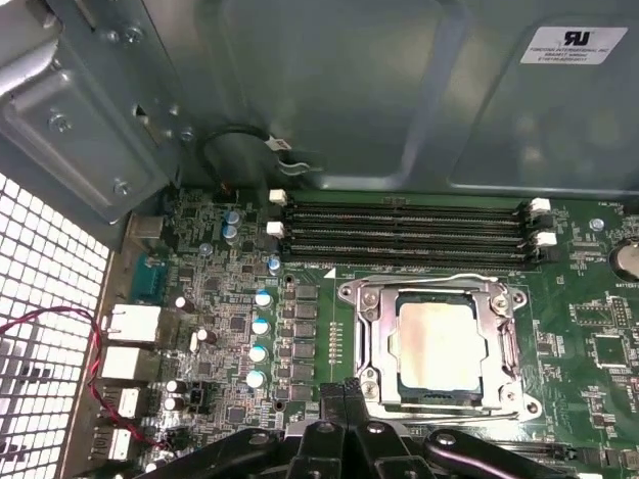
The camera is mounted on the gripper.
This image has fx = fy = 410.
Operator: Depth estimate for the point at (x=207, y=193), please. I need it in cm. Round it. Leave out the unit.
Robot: 25
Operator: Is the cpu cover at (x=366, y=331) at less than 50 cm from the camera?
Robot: yep
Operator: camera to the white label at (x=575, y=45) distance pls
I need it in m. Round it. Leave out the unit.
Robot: 0.14
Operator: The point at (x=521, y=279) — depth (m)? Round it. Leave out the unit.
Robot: 0.23
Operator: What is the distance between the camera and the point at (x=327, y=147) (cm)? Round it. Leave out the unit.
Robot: 21
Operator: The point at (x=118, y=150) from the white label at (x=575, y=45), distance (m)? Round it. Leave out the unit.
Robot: 0.18
